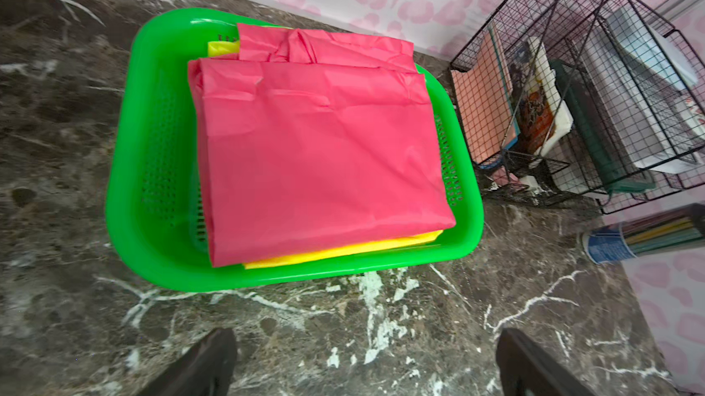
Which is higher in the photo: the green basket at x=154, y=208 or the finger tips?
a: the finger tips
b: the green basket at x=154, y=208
b
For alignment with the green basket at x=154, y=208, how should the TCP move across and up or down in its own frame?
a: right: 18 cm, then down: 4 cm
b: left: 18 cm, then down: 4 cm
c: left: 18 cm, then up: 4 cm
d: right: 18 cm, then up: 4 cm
b
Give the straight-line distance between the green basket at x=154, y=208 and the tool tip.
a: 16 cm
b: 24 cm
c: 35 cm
b
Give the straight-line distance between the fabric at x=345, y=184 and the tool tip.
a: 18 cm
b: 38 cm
a
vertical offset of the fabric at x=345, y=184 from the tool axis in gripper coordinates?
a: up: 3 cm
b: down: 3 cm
b
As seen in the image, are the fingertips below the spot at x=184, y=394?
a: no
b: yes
a
